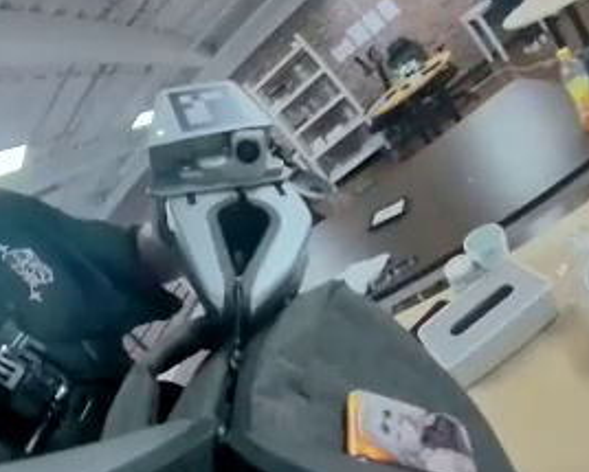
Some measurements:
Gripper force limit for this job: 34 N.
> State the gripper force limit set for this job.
The gripper force limit is 34 N.
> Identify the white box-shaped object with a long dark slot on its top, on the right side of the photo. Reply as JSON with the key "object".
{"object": "tissue box"}
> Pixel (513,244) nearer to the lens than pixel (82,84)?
Yes.
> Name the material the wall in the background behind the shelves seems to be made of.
brick
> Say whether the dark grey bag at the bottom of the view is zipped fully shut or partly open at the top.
partly open
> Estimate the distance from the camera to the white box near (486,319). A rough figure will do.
Approximately 22 inches.
